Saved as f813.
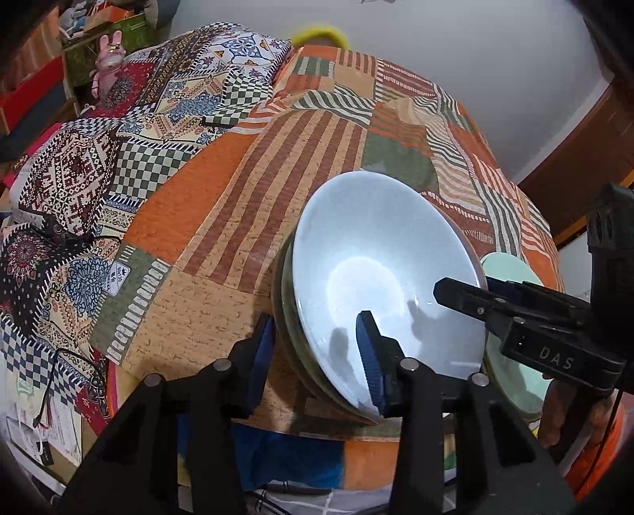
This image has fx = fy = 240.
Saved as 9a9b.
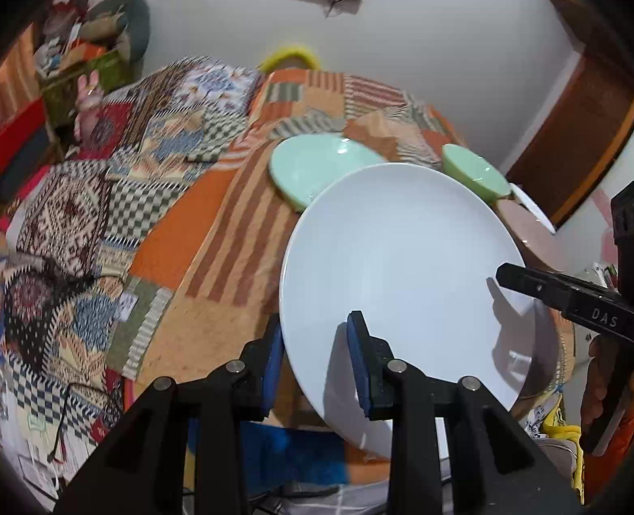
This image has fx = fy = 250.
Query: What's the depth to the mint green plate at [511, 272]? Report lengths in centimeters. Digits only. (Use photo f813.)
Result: 21.8
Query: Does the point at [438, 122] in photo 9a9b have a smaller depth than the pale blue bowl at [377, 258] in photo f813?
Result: No.
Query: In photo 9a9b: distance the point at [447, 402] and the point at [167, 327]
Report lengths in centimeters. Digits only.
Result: 19.5
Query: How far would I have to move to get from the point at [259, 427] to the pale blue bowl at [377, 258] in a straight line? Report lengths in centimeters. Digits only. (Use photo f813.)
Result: 14.0
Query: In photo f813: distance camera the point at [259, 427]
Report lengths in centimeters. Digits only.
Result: 11.9
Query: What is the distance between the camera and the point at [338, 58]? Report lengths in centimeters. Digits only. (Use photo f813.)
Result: 51.4
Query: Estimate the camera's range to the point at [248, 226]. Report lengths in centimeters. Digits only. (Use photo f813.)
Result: 19.4
